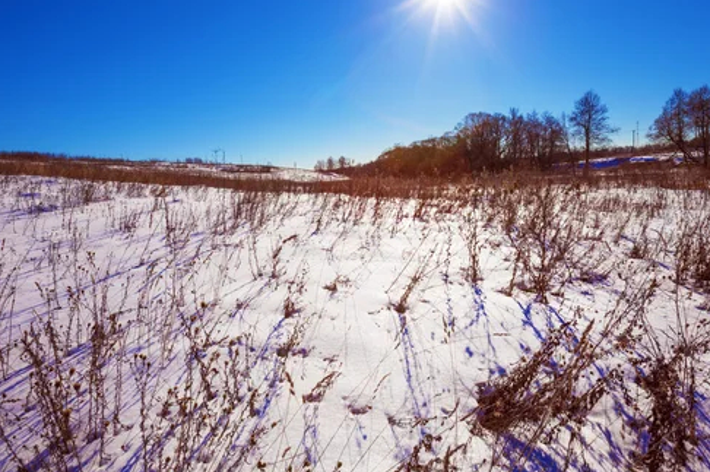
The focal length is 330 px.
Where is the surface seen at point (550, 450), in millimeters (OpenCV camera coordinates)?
(907, 990, 1465)

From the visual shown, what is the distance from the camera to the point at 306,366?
2.18 meters

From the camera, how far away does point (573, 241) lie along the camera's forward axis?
14.1 feet

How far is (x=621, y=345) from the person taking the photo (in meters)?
1.80

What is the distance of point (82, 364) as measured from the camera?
7.44ft

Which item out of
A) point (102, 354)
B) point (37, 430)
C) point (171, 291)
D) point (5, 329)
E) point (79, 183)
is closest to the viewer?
point (37, 430)

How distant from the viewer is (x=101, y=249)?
4.82 metres

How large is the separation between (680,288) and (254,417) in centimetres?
396

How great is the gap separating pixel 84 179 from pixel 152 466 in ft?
49.7

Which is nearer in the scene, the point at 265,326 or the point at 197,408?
the point at 197,408

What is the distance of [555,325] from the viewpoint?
8.24 ft

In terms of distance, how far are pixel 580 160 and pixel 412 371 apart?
189 feet

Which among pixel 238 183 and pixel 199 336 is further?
pixel 238 183

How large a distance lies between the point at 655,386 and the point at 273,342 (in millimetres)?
2247

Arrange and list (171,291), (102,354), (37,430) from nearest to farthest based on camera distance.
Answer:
(37,430) < (102,354) < (171,291)

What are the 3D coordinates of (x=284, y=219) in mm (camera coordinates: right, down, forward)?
(-1353, -323, 6681)

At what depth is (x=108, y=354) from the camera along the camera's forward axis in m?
2.29

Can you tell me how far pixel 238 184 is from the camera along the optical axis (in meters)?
12.9

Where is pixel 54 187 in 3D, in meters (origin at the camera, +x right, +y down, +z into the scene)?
(-9.02, -1.48, 10.87)

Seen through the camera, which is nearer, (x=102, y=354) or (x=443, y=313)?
(x=102, y=354)

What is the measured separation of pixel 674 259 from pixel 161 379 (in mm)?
5391

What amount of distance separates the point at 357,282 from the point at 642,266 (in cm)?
335

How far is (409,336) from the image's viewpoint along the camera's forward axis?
7.99ft
